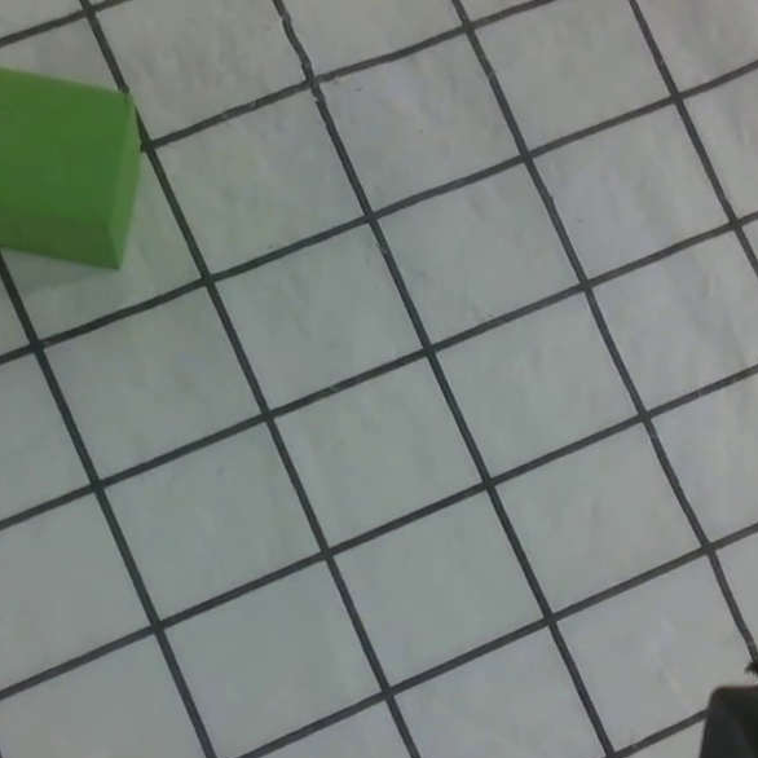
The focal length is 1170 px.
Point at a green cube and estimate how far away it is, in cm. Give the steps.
Pixel: (54, 168)
Edge pixels: (35, 256), (69, 80)
Size in pixels = √((69 - 35)² + (256 - 80)²) = 179 px
True size ≈ 4.5 cm
Depth = focal length · true size / size in pixels = 1170 · 4.5 / 179 = 29.4 cm
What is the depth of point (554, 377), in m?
0.325
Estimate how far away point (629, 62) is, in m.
0.341
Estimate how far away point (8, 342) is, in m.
0.306
